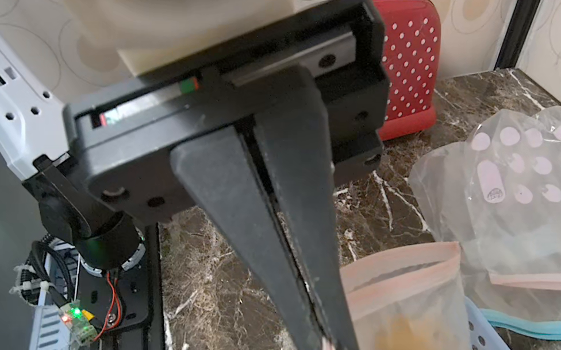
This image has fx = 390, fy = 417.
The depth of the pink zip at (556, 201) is 44 cm.
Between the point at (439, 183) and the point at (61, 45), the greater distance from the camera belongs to the point at (61, 45).
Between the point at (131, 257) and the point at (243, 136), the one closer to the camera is the point at (243, 136).
